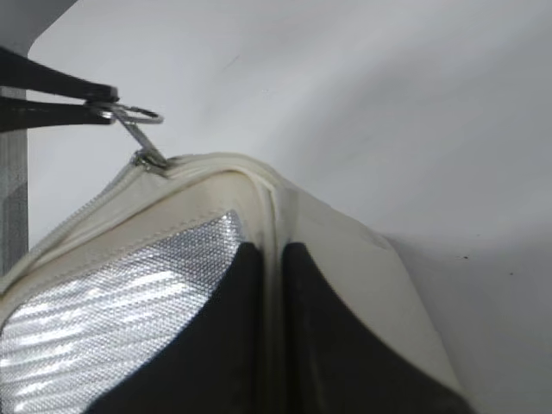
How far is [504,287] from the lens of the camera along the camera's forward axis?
211 millimetres

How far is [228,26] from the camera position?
39.9cm

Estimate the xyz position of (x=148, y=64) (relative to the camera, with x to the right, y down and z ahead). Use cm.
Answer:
(-13.7, -13.5, 45.2)

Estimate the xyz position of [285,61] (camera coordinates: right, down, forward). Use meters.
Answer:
(0.006, -0.105, 0.343)

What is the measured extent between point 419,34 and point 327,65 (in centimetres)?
6.8

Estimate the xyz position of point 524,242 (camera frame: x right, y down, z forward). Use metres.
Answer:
(0.123, 0.026, 0.212)

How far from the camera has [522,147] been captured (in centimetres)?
22.7

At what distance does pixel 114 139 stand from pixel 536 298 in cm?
39.0

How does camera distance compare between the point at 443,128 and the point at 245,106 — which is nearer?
the point at 443,128

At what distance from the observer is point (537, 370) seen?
0.19m

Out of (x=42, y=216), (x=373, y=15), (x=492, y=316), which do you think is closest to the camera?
(x=492, y=316)

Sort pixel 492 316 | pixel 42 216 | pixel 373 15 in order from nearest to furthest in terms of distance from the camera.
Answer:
pixel 492 316, pixel 373 15, pixel 42 216

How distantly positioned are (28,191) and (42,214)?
0.06m

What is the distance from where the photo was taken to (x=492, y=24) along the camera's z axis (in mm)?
258

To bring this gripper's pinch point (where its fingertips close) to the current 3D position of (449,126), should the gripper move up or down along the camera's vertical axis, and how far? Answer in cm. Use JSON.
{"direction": "up", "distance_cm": 6.4}

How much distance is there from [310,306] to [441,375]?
0.16m

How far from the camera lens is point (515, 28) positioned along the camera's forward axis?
25.0 centimetres

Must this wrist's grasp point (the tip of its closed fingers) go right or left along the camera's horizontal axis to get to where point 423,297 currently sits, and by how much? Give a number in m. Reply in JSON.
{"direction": "right", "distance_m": 0.080}

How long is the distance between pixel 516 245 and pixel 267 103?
204mm

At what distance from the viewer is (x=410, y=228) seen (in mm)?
245

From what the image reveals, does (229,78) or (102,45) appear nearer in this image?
(229,78)

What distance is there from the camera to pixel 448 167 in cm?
24.5

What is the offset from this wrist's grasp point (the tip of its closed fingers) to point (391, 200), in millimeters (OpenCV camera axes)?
(70, -20, 135)

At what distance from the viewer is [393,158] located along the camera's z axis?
0.869ft

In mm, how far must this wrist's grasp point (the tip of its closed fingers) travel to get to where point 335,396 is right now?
65

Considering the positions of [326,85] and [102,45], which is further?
[102,45]
